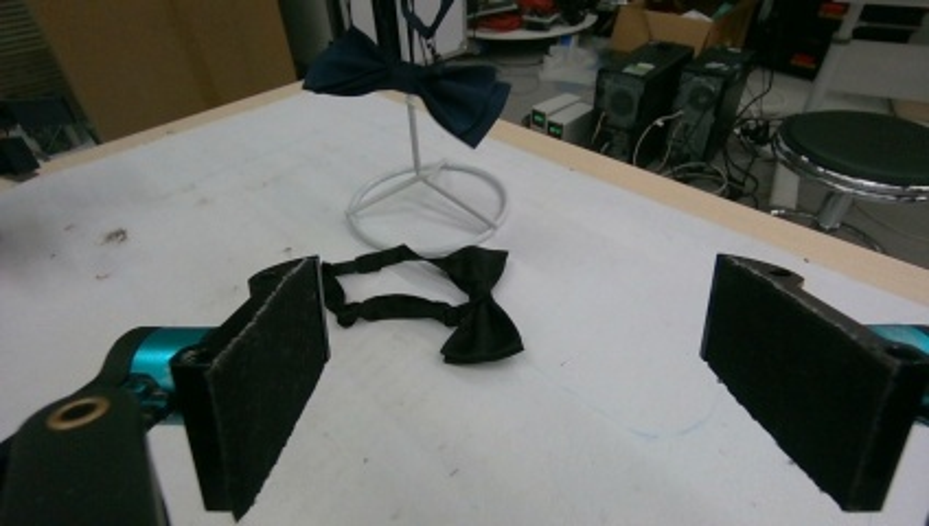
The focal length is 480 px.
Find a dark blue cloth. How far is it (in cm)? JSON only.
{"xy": [463, 93], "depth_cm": 27.1}
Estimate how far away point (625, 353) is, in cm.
28.0
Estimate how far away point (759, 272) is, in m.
0.086
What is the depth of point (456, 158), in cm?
47.3
